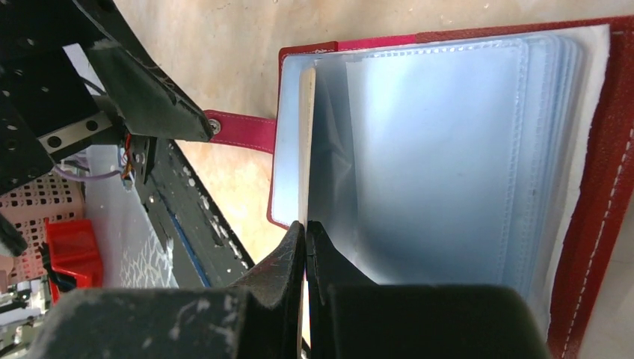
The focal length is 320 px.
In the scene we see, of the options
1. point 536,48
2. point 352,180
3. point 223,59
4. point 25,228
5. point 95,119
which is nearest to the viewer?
point 536,48

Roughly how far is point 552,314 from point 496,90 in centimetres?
7.2

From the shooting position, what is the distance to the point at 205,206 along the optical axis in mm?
284

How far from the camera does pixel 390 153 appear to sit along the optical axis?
0.119 m

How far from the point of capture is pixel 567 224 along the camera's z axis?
3.60 inches

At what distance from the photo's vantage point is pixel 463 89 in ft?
0.320

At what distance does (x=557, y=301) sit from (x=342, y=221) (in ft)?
0.259

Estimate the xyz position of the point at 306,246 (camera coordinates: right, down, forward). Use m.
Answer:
(-0.004, 0.023, 0.115)

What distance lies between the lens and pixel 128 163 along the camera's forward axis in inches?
17.12

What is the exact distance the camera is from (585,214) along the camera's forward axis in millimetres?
91

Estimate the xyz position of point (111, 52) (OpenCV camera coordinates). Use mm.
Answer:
(-96, -60, 150)

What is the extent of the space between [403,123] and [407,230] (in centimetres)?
3.9

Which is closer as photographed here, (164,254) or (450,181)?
(450,181)

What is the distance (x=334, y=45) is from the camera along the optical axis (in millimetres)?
159

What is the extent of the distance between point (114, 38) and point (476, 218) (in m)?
0.170

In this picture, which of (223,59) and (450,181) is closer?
(450,181)

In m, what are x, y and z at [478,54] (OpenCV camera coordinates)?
(0.047, -0.037, 0.094)

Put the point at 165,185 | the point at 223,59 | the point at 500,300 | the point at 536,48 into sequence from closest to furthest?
the point at 500,300 < the point at 536,48 < the point at 223,59 < the point at 165,185

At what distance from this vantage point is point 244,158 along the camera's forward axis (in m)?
0.233

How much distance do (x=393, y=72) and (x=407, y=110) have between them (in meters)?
0.015

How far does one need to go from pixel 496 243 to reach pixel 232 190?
0.637 feet

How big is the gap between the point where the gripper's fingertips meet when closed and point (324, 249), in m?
0.044

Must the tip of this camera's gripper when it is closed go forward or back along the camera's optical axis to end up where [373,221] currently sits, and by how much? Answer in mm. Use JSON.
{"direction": "back", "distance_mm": 20}

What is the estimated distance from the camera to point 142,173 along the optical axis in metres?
0.392

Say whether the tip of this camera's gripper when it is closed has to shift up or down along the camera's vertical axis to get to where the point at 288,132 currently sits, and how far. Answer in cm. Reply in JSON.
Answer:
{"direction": "up", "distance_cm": 4.7}

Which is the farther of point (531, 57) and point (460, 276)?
point (460, 276)

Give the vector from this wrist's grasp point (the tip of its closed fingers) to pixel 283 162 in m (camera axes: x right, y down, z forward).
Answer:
(-0.015, -0.031, 0.032)
